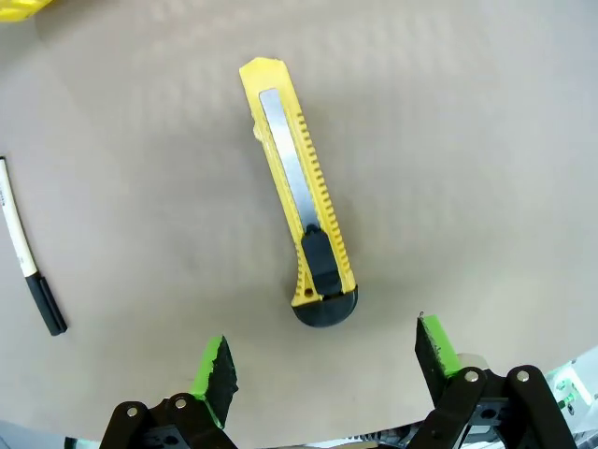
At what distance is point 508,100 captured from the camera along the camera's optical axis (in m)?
0.153

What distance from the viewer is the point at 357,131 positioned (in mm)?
162

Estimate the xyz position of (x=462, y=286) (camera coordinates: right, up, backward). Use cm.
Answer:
(10.0, -3.5, -18.7)

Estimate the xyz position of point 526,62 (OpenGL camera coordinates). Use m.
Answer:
(0.131, 0.095, -0.145)

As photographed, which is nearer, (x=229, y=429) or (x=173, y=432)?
(x=173, y=432)

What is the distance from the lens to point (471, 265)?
183 mm

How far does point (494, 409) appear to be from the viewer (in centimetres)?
8.1

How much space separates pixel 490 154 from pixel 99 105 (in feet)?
0.722

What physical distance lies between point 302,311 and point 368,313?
1.63 inches

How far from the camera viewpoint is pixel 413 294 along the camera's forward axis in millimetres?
189

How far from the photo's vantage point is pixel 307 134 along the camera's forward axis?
0.516 ft

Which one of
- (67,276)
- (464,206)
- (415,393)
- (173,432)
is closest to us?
(173,432)

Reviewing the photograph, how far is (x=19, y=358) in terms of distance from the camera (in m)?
0.225

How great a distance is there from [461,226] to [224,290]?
0.460 feet

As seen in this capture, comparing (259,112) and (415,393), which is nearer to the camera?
(259,112)

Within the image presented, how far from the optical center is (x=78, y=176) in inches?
6.78

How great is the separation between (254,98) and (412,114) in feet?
0.260

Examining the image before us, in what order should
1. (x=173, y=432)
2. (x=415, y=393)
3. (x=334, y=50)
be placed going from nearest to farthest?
1. (x=173, y=432)
2. (x=334, y=50)
3. (x=415, y=393)

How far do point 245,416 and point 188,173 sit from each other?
0.179 metres

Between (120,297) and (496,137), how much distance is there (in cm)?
24.7

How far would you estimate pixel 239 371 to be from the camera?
211 millimetres

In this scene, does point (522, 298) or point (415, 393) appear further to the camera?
point (415, 393)

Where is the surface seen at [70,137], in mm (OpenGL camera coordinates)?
(-136, 55, -165)
